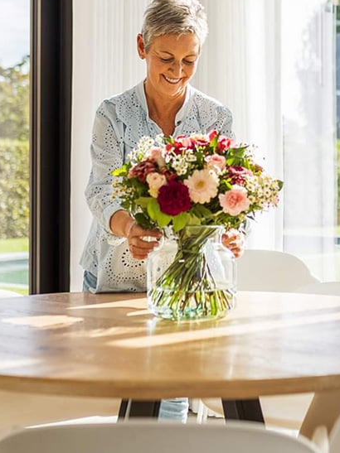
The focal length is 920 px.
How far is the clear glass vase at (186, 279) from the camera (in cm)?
210.2
